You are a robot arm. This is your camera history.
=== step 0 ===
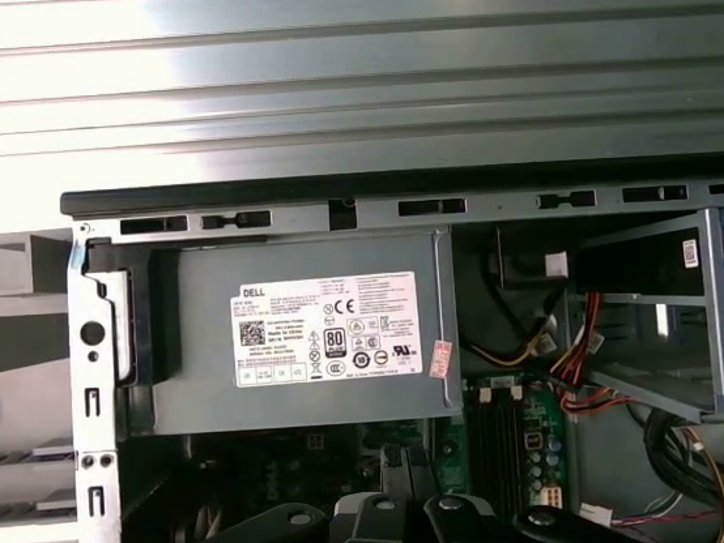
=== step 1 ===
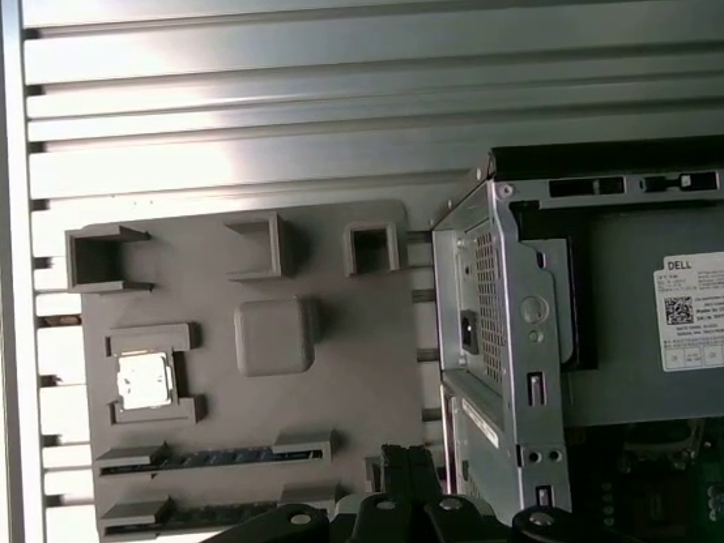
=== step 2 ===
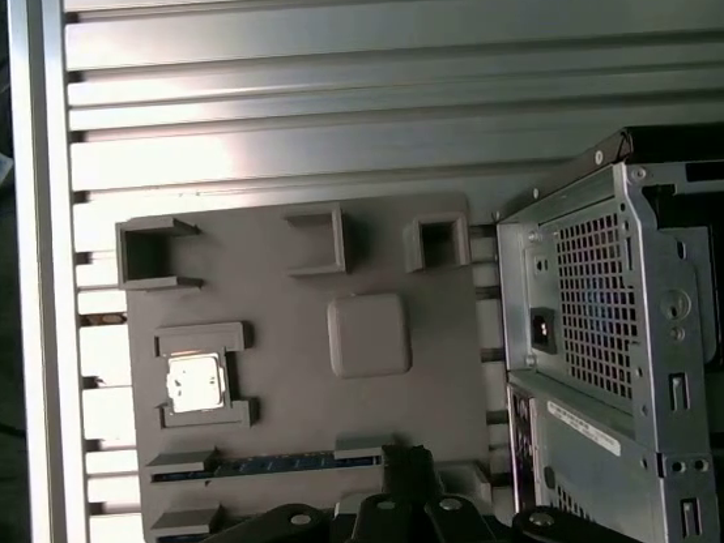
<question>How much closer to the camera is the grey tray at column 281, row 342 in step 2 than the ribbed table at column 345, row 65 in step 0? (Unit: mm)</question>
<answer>59</answer>
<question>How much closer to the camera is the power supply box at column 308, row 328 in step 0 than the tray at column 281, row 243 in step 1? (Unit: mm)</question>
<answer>96</answer>
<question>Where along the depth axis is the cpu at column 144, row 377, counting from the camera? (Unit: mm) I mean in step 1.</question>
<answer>327</answer>
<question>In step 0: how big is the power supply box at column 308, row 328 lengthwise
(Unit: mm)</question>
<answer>114</answer>
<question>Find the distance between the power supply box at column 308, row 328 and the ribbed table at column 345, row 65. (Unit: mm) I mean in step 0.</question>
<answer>243</answer>
